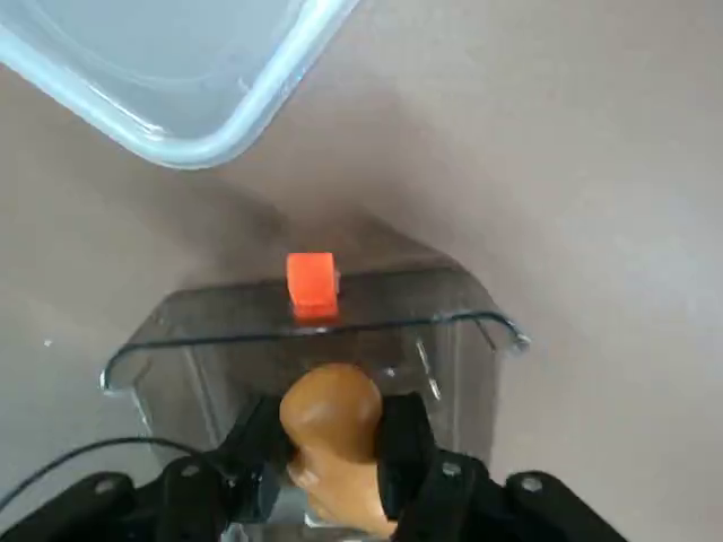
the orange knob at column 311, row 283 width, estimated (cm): 1.6
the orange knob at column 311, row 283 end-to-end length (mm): 23
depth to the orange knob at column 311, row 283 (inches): 5.5
